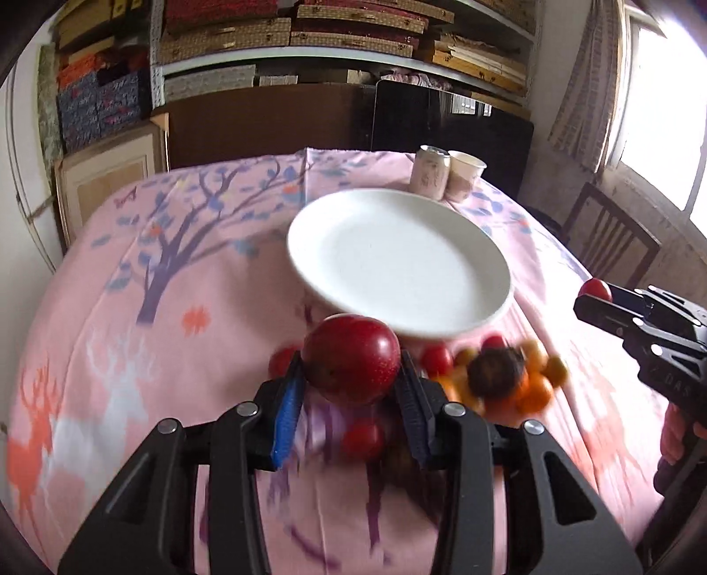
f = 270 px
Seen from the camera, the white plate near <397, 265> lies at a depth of 12.2 inches.
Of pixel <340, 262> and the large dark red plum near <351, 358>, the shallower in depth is the large dark red plum near <351, 358>.
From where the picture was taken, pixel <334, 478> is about 6.1 inches away.
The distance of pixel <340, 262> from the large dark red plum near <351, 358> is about 8.2 inches.
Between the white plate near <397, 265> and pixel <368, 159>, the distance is 14.3 inches.
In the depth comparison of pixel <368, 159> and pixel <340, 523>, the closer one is pixel <340, 523>.
